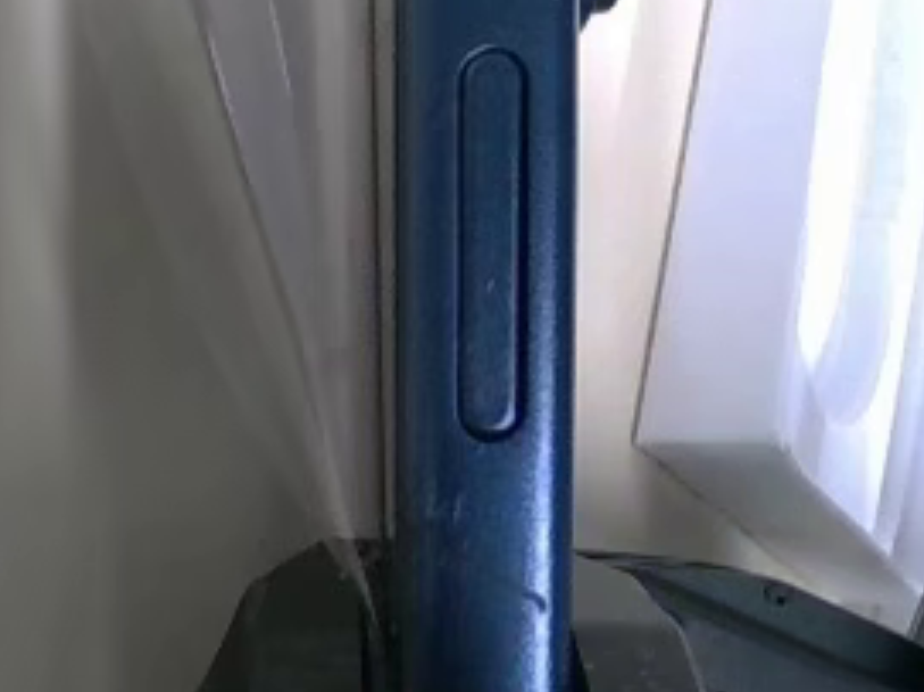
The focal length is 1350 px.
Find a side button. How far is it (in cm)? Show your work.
Pixel: (489, 243)
Opposite edges: (492, 49), (492, 438)
Size in the image = 438 − 49 = 389 px
Physical size ≈ 2.0 cm
Depth = focal length × physical size ÷ size in the image = 1350 × 2.0 ÷ 389 = 6.9 cm
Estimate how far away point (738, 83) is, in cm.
19.4
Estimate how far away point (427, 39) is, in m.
0.067
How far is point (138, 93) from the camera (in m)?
0.110
